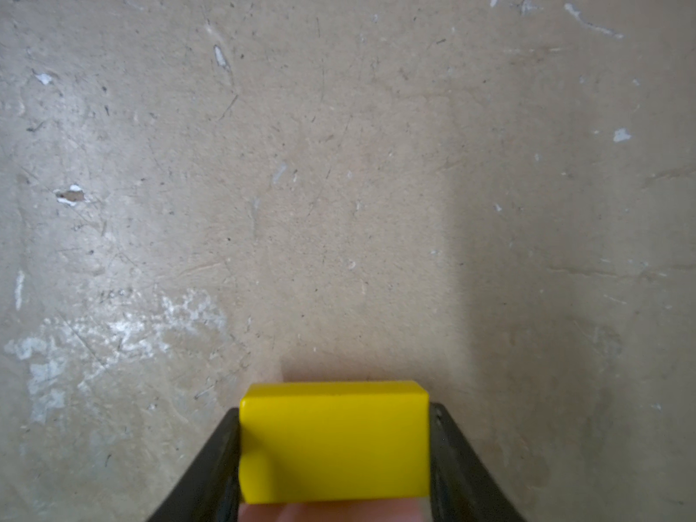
### What depth does the camera see the yellow block at [333, 445] at, in cm? Tell me briefly.
I'd say 8.7 centimeters.

### The point at [675, 435] and the point at [410, 458]: which of them is farther from the lens? Tell me briefly.
The point at [675, 435] is more distant.

### Which has more distance from the camera: the point at [19, 208] or the point at [586, 219]? Tell me briefly.
Looks like the point at [586, 219].

### Is the point at [318, 504] or is the point at [307, 352] the farther one from the camera? Tell me briefly.
The point at [307, 352] is further away.

